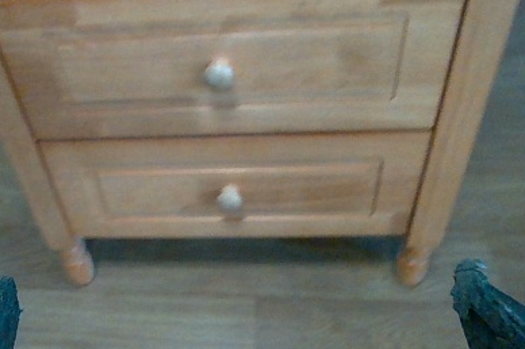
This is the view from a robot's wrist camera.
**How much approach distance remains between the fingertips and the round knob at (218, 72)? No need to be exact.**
The round knob at (218, 72): 343 mm.

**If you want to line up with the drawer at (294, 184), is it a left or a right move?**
Should be right.

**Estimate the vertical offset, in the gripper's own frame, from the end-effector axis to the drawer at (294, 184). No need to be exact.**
Move 212 mm down.

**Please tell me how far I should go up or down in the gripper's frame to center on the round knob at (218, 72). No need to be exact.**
Move 80 mm down.

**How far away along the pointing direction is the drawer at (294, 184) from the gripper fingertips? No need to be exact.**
That'd be 383 mm.

